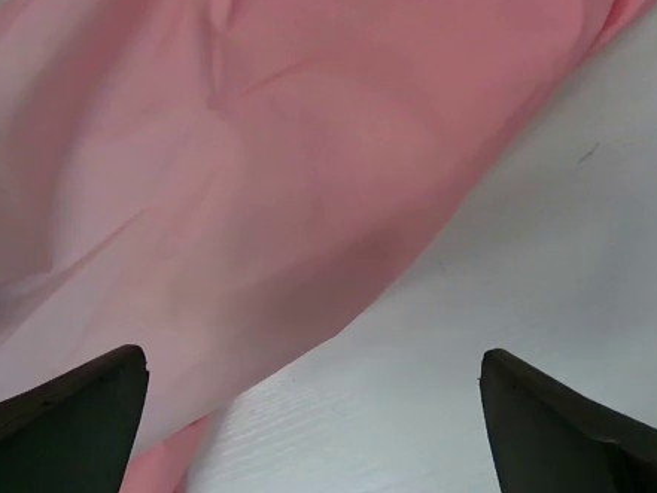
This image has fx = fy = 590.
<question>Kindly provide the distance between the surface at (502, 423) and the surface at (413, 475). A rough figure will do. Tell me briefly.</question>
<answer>I get 17 centimeters.</answer>
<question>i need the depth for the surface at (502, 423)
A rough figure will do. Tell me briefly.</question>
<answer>The camera is 13 centimeters from the surface at (502, 423).</answer>
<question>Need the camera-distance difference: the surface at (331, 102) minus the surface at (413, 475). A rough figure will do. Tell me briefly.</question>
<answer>Roughly -5 centimeters.</answer>
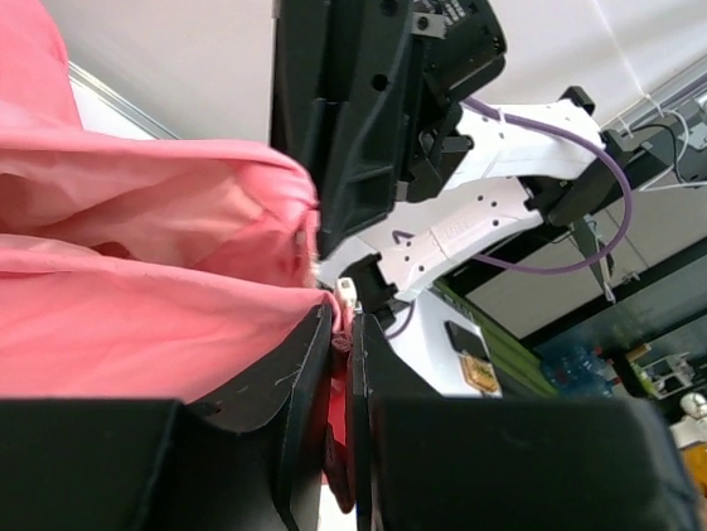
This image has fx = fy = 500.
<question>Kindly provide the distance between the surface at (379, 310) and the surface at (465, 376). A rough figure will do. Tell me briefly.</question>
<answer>I get 43 centimeters.</answer>
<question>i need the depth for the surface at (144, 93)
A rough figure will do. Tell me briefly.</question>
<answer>The camera is 73 centimeters from the surface at (144, 93).</answer>
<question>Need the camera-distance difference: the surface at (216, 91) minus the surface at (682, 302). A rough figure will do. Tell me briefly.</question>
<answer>Roughly -291 centimeters.</answer>
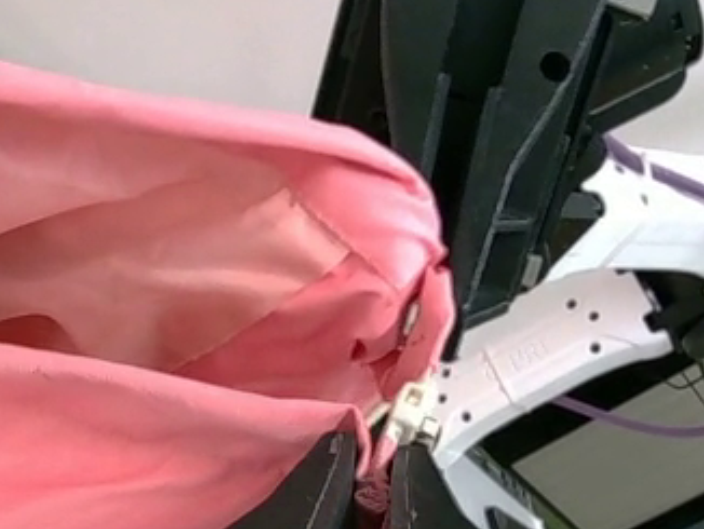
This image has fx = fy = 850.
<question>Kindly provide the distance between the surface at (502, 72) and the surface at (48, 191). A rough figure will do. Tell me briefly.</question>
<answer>I get 10 centimeters.</answer>
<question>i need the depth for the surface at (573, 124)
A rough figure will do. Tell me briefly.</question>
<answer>The camera is 23 centimeters from the surface at (573, 124).</answer>
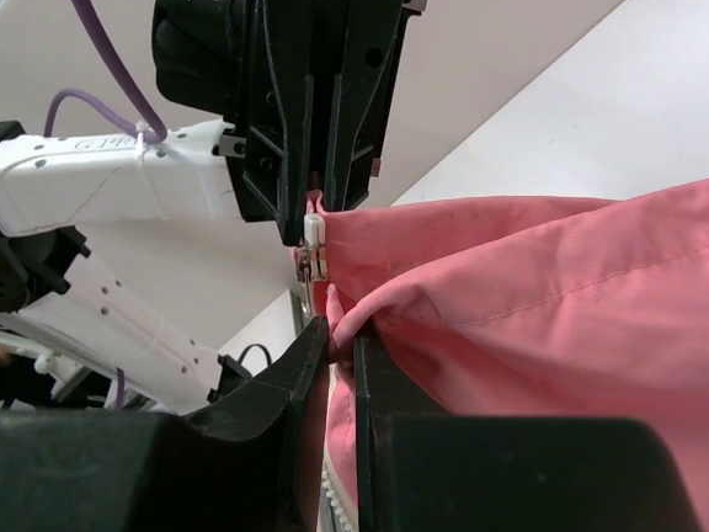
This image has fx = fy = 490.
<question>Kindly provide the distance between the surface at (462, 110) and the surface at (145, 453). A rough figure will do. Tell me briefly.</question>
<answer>I get 77 centimeters.</answer>
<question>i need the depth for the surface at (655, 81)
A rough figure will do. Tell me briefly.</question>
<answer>The camera is 55 centimeters from the surface at (655, 81).</answer>
